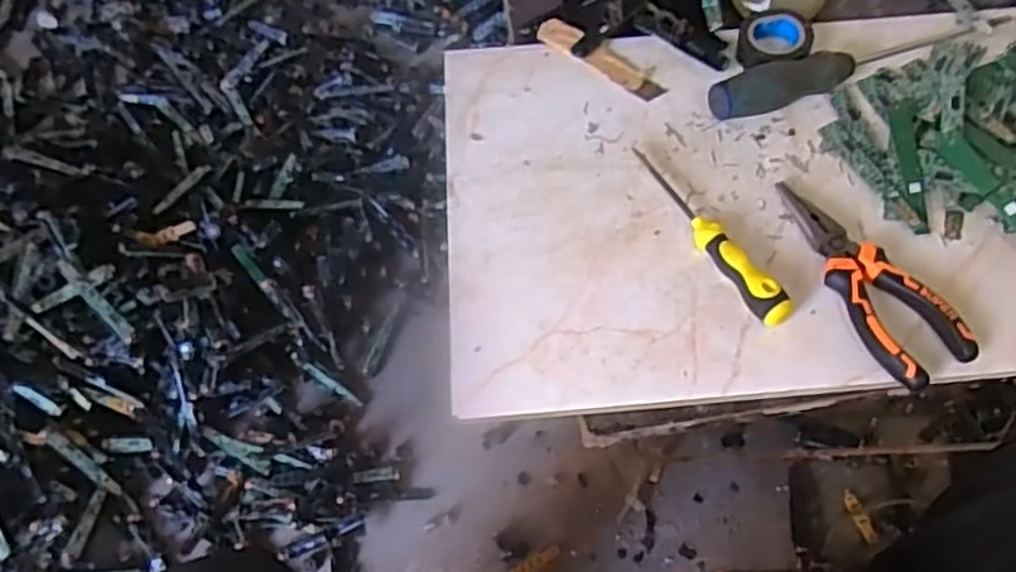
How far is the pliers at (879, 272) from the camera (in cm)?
47.9
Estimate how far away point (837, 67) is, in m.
0.539
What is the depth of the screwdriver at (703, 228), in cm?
49.2
